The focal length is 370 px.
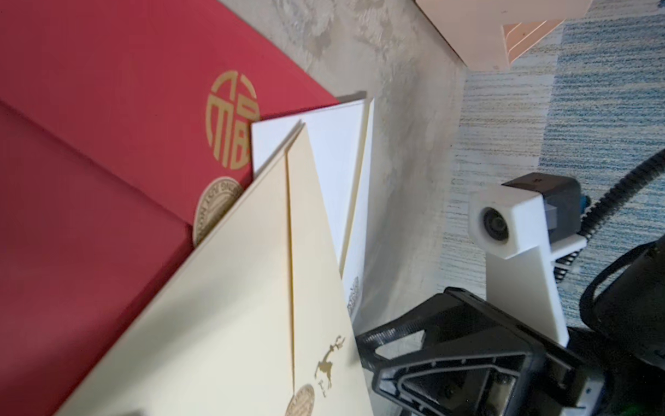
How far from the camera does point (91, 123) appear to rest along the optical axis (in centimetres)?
6.5

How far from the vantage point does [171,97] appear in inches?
3.22

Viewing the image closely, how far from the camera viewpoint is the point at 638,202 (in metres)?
0.539

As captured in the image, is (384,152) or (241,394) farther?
(384,152)

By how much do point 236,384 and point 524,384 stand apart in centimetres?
17.0

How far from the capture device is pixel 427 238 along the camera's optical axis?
1.369 feet

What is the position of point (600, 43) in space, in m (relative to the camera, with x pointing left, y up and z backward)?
(-0.321, 0.187, -0.528)

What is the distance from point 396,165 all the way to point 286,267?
0.481 feet

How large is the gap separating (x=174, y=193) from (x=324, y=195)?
0.283 feet

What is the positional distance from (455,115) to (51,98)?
46.5cm

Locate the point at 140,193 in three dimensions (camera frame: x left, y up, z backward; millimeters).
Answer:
(43, 3, -76)

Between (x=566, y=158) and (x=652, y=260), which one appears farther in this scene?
(x=566, y=158)

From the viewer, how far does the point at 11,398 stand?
2.17 inches

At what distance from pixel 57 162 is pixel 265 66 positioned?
7.0cm

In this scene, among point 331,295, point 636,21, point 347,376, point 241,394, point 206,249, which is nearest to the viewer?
point 206,249

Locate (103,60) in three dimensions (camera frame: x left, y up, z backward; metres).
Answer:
(0.044, 0.027, -0.066)

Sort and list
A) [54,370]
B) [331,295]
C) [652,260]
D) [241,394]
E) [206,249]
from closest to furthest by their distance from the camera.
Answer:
[54,370]
[206,249]
[241,394]
[331,295]
[652,260]

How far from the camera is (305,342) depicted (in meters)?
0.162

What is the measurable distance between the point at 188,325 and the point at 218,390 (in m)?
0.029

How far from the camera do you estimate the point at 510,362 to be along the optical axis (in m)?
0.216

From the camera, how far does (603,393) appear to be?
0.252 metres

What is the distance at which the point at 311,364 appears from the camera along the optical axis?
0.568 feet

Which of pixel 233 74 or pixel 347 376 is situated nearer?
pixel 233 74
